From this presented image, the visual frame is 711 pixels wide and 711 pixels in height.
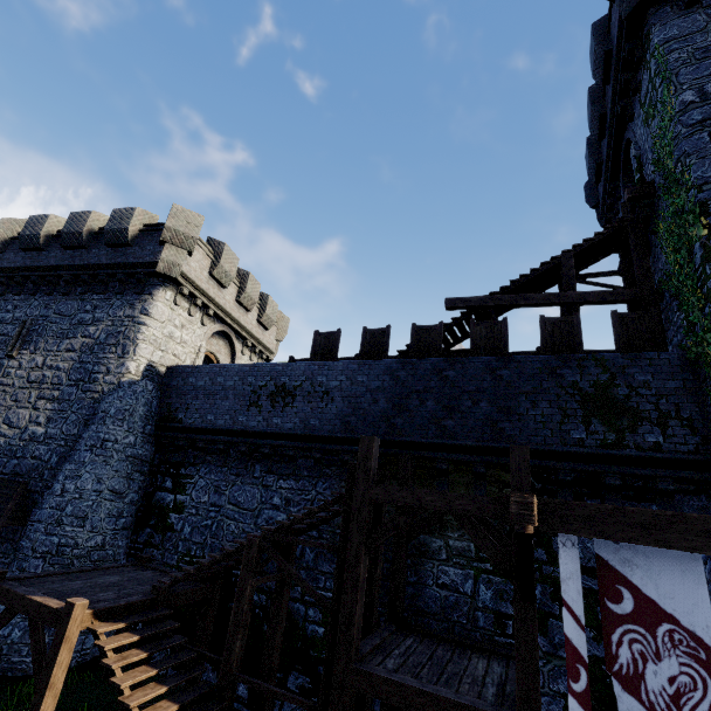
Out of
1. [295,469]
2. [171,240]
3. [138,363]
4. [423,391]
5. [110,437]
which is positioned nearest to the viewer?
[423,391]

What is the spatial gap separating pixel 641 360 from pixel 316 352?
10.1m

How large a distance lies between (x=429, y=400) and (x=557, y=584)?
17.2 feet

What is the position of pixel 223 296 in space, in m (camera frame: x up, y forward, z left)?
(3.05, 19.20, 6.76)

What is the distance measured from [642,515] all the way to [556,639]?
20.0ft

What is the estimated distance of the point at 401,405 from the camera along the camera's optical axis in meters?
11.4

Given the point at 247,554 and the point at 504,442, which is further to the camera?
the point at 504,442

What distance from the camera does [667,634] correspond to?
435 centimetres

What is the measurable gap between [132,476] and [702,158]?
19.2m

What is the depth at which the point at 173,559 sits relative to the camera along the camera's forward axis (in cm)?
1311

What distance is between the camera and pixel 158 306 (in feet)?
51.5

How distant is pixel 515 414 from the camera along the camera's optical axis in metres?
10.1

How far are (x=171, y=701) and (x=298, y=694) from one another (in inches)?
176

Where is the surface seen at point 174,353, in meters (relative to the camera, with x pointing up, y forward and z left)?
(0.09, 16.64, 8.03)

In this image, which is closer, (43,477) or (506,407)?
(506,407)

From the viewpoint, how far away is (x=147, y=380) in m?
15.0

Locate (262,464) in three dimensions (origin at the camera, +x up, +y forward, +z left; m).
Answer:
(-3.75, 12.92, 3.19)

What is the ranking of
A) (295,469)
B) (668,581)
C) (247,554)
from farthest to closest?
1. (295,469)
2. (247,554)
3. (668,581)

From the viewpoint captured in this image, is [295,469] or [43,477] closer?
[295,469]

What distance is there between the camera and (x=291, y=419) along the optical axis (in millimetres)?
12727

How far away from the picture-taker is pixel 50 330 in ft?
53.6

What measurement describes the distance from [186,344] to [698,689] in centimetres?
1804

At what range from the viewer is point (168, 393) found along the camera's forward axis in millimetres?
15500
